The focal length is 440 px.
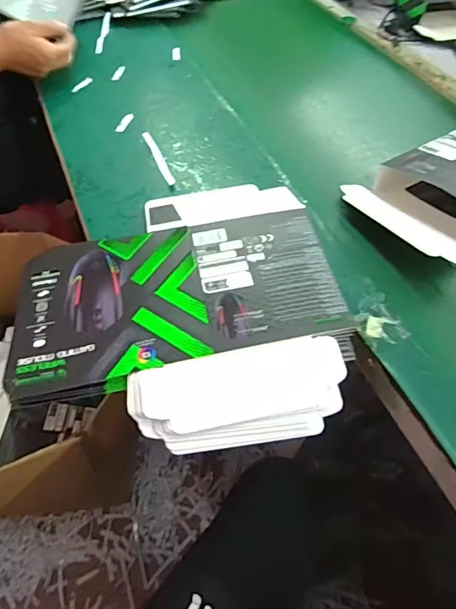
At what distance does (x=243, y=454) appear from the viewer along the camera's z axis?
1.218m

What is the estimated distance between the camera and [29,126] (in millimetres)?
940

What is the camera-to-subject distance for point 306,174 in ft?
2.159

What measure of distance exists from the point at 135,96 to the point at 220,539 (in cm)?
71.9

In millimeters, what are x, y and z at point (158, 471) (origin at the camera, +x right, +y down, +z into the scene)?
(-172, 400, 1163)

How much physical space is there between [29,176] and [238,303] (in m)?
0.764

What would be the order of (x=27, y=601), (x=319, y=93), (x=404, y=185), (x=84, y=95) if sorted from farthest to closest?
(x=27, y=601)
(x=319, y=93)
(x=84, y=95)
(x=404, y=185)

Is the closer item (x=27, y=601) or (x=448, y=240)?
(x=448, y=240)

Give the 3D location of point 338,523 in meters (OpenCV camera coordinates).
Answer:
(0.252, 0.489, 1.101)

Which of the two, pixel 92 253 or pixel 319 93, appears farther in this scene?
pixel 319 93

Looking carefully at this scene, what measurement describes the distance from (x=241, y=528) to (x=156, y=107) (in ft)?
2.205

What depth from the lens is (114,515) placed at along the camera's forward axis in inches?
44.22

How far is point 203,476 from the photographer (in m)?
1.173

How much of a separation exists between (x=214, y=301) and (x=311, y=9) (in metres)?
0.925

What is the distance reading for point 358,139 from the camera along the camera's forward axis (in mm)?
728

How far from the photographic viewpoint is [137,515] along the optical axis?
1127mm

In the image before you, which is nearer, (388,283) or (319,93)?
(388,283)

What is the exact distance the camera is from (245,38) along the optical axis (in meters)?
0.927

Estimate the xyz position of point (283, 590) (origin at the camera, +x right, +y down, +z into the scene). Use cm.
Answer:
(6.9, 34.8, 61.0)

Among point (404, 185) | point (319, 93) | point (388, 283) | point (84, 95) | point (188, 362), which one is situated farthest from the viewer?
point (319, 93)

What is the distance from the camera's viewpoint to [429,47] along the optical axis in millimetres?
932

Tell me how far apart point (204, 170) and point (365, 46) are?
22.08 inches

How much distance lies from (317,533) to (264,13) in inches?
48.33
